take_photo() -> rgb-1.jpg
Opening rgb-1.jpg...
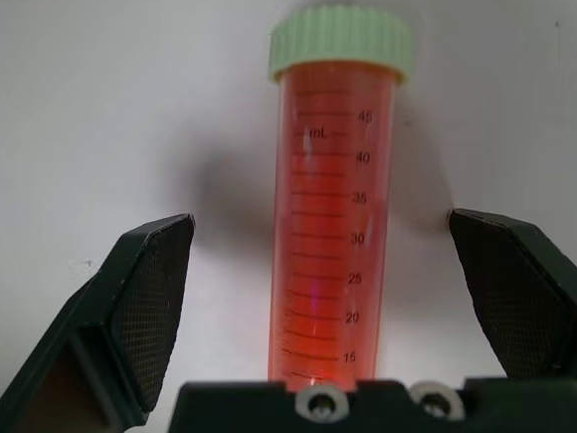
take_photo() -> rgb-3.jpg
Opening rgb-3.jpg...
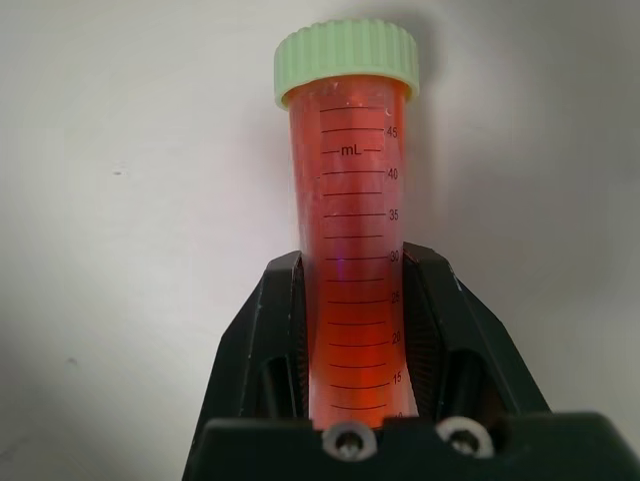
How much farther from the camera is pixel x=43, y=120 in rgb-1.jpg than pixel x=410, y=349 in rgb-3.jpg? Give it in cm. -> 2.9 cm
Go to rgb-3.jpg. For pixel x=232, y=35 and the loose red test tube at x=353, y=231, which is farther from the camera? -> pixel x=232, y=35
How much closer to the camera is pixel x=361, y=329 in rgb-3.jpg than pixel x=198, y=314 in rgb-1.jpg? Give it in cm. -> 3.0 cm
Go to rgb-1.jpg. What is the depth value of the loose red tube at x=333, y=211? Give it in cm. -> 8.3 cm
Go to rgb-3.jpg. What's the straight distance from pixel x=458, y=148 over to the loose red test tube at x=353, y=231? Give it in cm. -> 3.9 cm
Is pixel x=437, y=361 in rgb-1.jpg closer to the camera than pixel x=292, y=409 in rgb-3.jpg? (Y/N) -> N
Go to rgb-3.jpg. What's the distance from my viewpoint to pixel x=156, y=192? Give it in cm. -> 11.3 cm
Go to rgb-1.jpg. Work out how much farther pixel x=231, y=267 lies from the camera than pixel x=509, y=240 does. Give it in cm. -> 3.8 cm
